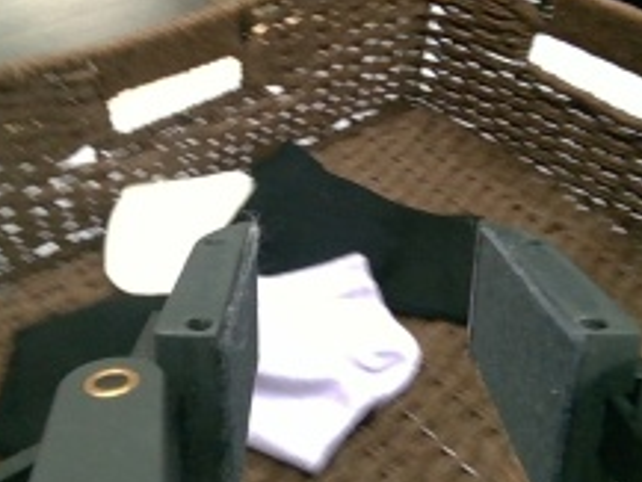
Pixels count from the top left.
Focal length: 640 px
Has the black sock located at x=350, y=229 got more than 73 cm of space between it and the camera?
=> no
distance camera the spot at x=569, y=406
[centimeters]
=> The depth is 7.6 cm.
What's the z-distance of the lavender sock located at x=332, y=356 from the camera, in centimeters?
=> 28.2 cm.
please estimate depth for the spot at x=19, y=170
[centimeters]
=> It's about 29.7 cm away.
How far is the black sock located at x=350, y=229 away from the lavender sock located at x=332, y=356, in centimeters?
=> Estimated: 7.0 cm.
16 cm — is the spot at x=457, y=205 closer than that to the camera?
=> no
